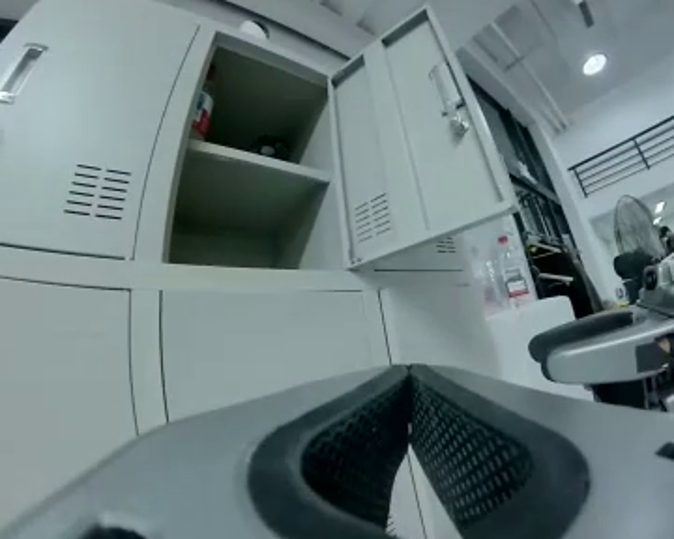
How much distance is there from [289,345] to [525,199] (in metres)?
3.683

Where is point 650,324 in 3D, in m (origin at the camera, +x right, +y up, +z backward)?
(0.208, -0.048, -0.121)

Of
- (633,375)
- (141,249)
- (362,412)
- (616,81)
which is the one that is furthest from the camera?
(616,81)

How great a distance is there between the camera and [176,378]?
283mm

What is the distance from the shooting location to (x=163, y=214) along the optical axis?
12.40 inches

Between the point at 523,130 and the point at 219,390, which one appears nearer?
the point at 219,390

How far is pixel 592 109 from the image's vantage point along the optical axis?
142.39 inches

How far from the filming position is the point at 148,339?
10.98 inches

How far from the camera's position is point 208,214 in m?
0.617

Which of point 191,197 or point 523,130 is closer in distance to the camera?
point 191,197

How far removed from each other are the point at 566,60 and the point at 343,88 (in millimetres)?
5345

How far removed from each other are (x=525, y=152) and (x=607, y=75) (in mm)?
2481

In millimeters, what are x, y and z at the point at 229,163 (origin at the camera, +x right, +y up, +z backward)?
(-181, 167, -444)

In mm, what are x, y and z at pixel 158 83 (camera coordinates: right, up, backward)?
(-269, 250, -335)

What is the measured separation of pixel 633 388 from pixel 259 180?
582 millimetres

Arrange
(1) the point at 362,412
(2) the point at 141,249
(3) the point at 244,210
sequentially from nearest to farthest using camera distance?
(1) the point at 362,412 < (2) the point at 141,249 < (3) the point at 244,210

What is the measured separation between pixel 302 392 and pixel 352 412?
0.019m

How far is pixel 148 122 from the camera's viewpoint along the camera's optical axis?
1.053 feet

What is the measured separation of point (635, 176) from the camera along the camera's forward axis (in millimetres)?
3264

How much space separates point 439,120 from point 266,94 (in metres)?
0.408

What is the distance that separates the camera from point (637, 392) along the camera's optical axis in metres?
0.142

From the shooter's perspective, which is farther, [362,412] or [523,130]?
[523,130]

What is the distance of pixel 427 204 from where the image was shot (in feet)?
1.140
